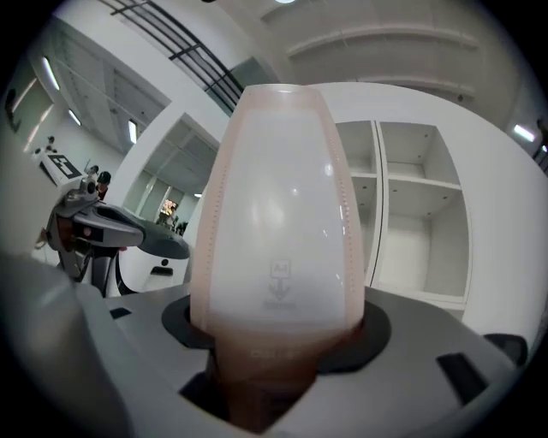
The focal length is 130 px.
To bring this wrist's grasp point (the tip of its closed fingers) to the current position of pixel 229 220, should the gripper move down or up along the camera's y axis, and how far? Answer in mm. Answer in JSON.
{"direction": "up", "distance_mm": 51}

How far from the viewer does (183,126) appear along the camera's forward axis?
4.551 ft

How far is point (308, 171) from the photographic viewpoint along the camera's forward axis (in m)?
0.080

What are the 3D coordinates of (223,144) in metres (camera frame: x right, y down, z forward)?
(-0.041, -0.058, 0.090)

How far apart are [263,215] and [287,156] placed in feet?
0.143

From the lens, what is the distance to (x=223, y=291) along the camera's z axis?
2.38 inches

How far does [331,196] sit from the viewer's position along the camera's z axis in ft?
0.247

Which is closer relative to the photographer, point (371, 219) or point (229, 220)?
point (229, 220)

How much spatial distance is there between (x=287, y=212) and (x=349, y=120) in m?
0.638

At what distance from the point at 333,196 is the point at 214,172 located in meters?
0.081

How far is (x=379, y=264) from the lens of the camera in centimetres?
24.8

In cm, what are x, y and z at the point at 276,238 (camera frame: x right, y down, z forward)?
(0.0, 1.1, 6.8)

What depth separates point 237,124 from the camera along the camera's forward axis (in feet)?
0.307

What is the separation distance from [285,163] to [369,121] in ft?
2.002

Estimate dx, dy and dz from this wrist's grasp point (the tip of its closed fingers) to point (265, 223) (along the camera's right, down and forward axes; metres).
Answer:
(0.002, -0.050, -0.036)

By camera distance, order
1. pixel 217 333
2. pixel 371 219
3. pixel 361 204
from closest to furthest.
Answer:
pixel 217 333
pixel 371 219
pixel 361 204

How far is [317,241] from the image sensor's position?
0.068 metres

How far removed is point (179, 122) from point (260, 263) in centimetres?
227.9

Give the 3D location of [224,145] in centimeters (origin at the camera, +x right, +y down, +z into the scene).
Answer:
(-3.9, -5.5, 8.9)

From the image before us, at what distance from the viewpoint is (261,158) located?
0.273ft

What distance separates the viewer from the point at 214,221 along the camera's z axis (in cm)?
7.3

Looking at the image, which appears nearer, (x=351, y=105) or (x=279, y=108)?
(x=279, y=108)

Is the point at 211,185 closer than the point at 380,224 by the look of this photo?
Yes

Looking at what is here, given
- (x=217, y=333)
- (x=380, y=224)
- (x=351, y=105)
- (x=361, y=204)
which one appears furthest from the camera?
(x=351, y=105)

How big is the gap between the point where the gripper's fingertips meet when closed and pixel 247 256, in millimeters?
52

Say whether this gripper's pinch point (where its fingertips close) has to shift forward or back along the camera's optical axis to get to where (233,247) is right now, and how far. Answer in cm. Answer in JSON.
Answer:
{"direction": "back", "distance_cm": 3.8}

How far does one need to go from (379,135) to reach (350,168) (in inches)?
10.13
